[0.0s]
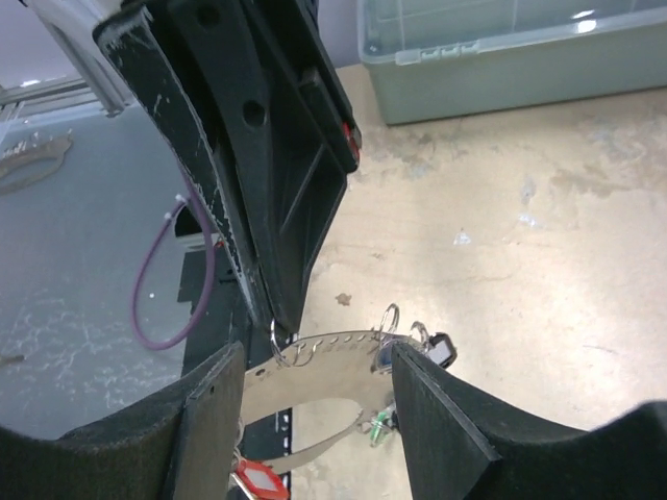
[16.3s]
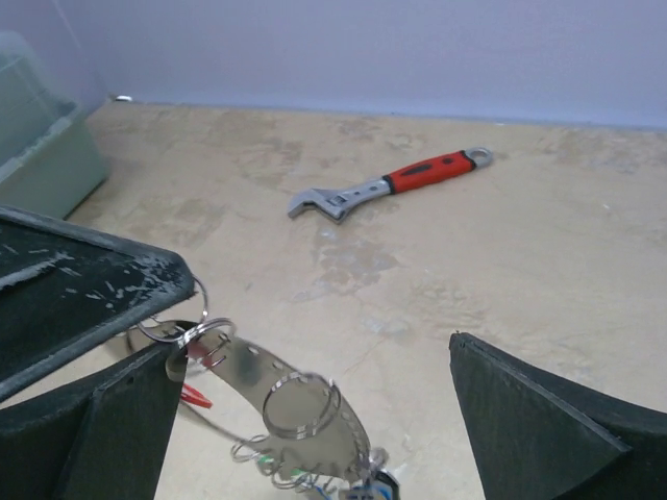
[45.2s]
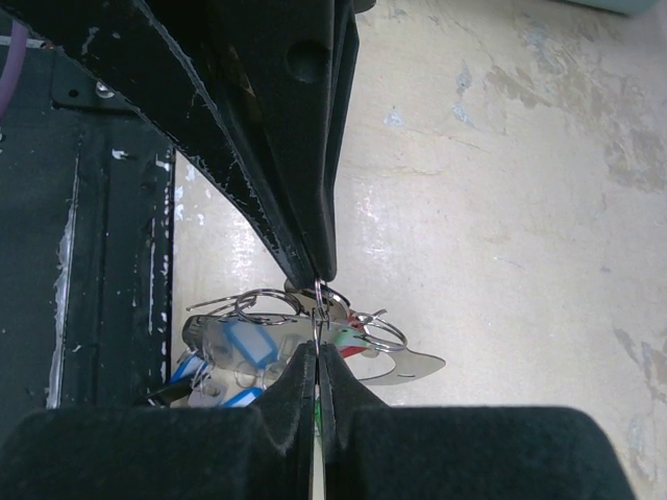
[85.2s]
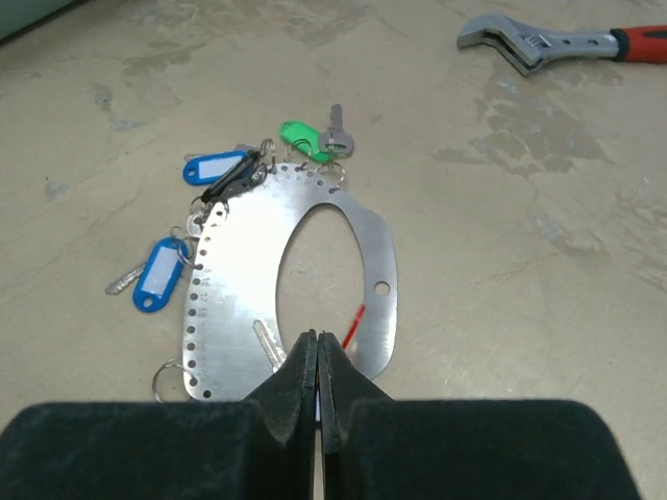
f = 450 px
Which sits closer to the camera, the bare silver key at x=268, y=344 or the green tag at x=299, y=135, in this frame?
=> The bare silver key is closest.
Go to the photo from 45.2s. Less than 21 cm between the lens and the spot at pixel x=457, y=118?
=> no
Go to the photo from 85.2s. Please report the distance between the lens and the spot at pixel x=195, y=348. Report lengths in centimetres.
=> Its depth is about 24.6 cm.
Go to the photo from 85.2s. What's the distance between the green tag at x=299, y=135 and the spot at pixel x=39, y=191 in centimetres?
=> That's roughly 18.4 cm.
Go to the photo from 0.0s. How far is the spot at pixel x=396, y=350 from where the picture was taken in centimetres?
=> 13.4 cm.
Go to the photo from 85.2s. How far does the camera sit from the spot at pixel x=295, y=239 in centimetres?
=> It's about 28.2 cm away.
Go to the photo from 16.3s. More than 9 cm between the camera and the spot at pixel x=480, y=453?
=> yes
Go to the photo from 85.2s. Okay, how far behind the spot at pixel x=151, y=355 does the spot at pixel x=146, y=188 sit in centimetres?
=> By about 6.1 cm.
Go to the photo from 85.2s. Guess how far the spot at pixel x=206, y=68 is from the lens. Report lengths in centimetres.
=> Roughly 37.2 cm from the viewpoint.
